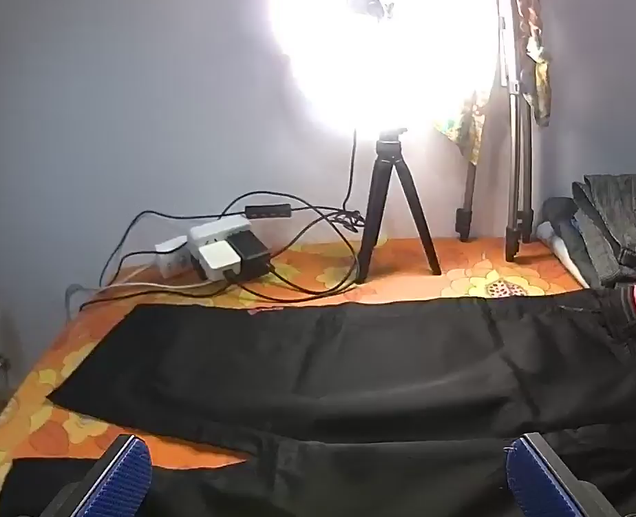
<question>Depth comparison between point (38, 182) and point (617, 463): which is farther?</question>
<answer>point (38, 182)</answer>
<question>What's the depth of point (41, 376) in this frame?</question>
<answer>around 43.9 centimetres</answer>
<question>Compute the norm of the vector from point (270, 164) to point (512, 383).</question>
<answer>around 46.2 centimetres</answer>
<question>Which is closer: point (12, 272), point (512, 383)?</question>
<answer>point (512, 383)</answer>
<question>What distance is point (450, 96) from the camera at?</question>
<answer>around 52.7 centimetres</answer>
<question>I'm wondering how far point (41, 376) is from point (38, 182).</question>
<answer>around 40.9 centimetres</answer>
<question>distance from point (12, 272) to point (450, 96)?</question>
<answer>around 90.3 centimetres</answer>
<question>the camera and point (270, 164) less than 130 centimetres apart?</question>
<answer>yes</answer>
